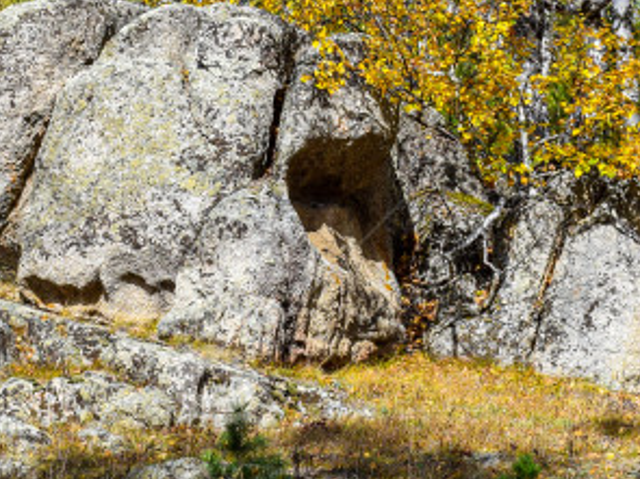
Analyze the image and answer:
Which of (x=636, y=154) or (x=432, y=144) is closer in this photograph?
(x=636, y=154)

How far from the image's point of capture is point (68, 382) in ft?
33.2

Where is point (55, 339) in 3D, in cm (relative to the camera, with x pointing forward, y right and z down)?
(1088, -276, 104)

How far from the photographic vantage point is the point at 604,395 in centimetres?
1226

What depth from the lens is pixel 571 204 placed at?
14.2 m

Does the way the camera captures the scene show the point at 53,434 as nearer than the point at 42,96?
Yes

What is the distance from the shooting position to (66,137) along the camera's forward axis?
12.9 meters

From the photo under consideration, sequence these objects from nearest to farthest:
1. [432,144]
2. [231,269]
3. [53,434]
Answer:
[53,434], [231,269], [432,144]

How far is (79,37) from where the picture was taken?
45.3 feet

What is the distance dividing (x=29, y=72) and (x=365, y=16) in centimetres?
447

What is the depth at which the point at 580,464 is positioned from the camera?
324 inches

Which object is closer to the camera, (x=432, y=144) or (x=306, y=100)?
(x=306, y=100)

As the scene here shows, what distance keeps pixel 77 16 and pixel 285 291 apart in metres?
4.93

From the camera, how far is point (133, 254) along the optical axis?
1220cm

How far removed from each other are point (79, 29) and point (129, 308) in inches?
160

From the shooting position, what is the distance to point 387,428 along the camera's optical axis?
9378 mm

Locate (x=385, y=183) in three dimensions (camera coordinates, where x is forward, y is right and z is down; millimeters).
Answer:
(14473, 910, -784)

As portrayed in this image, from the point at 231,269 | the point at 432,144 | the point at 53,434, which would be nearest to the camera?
the point at 53,434

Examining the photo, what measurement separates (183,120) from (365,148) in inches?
96.3

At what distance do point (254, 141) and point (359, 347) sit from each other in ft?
9.57

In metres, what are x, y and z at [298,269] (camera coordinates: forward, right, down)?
(12.09, -0.25, 0.35)

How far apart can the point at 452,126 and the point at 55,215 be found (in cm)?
616

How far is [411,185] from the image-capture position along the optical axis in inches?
613
